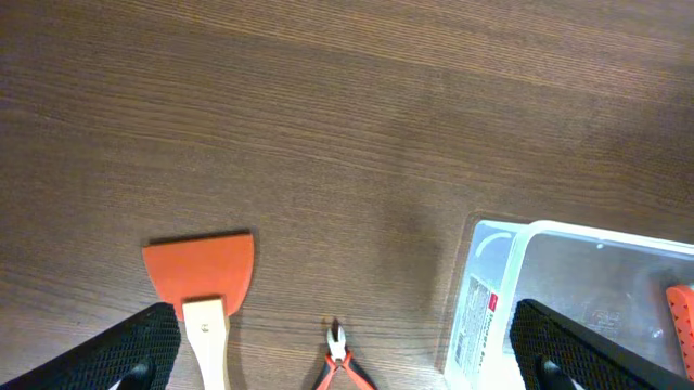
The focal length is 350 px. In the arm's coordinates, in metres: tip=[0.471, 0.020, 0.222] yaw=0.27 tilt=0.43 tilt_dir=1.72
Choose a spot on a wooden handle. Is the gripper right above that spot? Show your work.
Wooden handle: pixel (206, 320)
Where the gripper would land: (333, 224)
Offset right in the picture ≈ -0.111 m
Offset up in the picture ≈ -0.083 m
Picture right, in the arm's axes = (cos(yaw), sin(yaw)) = (cos(0.27), sin(0.27)) = (0.964, 0.267)
Picture up, in the arm's axes = (-sin(yaw), cos(yaw)) = (-0.267, 0.964)
Move = offset right * picture right + offset up * picture up = -0.111 * (0.964, 0.267) + (-0.083) * (-0.267, 0.964) = (-0.085, -0.110) m
Goal = tip + move = (0.471, 0.020) + (-0.085, -0.110) = (0.386, -0.090) m
Distance to move = sqrt((-0.085)^2 + (-0.110)^2) = 0.139 m
Lined up (within 0.02 m)? 0.139 >= 0.02, so no
